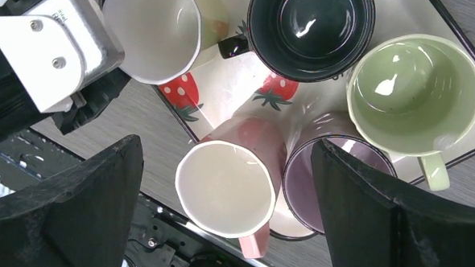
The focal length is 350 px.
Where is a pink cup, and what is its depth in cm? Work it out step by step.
Pixel: (229, 171)
Opposite edges: (177, 170), (278, 193)
Size in the image = sqrt((278 - 177)**2 + (193 - 170)**2) = 104 px
Actual size ~ 8.2 cm
Distance from the camera = focal length * actual size / size in the image = 350 * 8.2 / 104 = 27.6 cm
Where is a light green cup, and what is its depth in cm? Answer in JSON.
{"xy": [414, 90], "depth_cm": 31.5}
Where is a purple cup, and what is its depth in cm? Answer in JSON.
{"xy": [331, 127], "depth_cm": 28.5}
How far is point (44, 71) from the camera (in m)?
0.167
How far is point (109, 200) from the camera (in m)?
0.109
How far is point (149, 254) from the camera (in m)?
0.448
